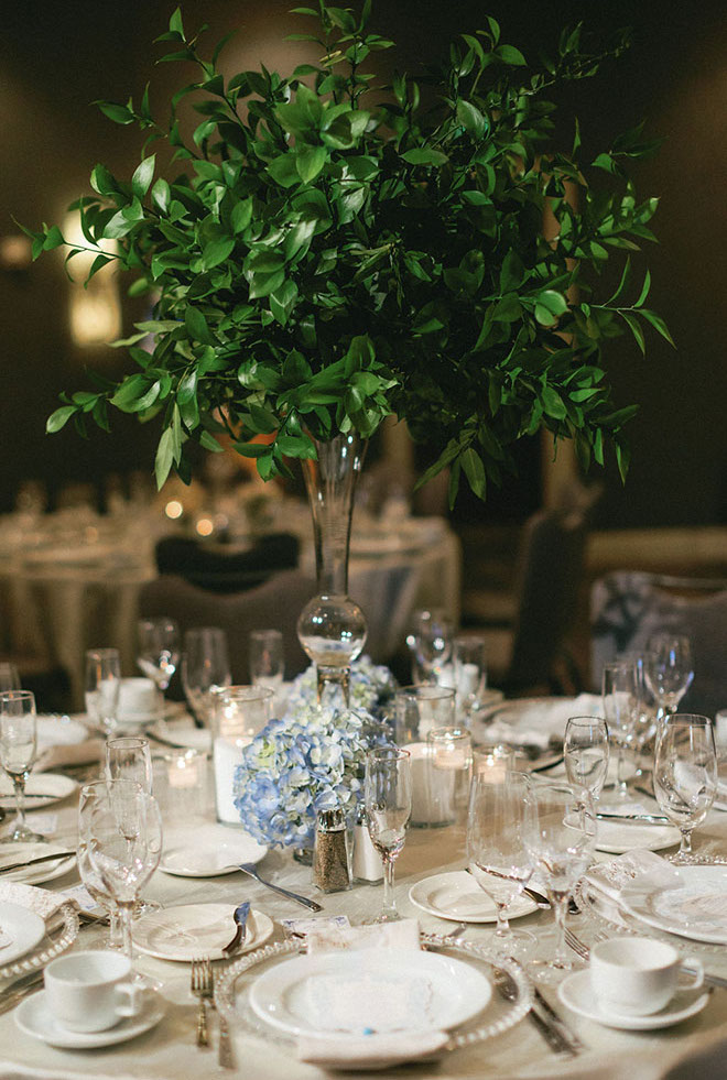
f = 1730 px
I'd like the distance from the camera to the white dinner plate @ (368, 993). ~182.0cm.
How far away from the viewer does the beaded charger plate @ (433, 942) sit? ~193.9cm.
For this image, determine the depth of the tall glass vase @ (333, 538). ~246.7cm.
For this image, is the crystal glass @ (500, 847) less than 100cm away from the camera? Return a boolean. False
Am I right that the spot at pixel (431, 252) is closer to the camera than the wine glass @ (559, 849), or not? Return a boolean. False
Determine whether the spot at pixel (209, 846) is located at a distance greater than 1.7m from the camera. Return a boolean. True
